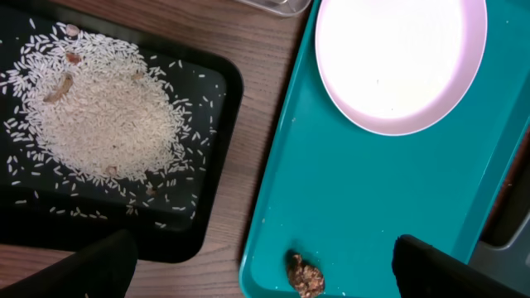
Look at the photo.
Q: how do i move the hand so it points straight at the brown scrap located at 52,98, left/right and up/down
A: 17.7 centimetres to the left, then 1.3 centimetres up
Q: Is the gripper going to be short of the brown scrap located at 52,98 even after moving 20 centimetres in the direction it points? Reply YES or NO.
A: NO
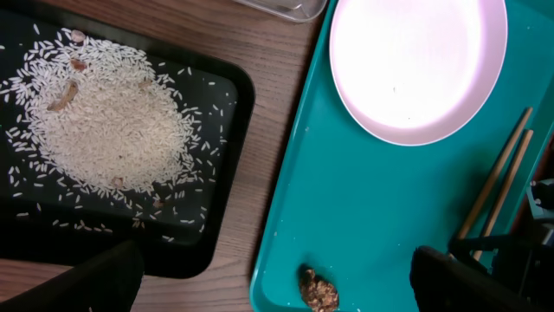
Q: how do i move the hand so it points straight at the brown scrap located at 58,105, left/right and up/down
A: 17.7 centimetres to the left, then 1.0 centimetres up
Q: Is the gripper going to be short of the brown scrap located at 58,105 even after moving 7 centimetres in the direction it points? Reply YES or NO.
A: YES
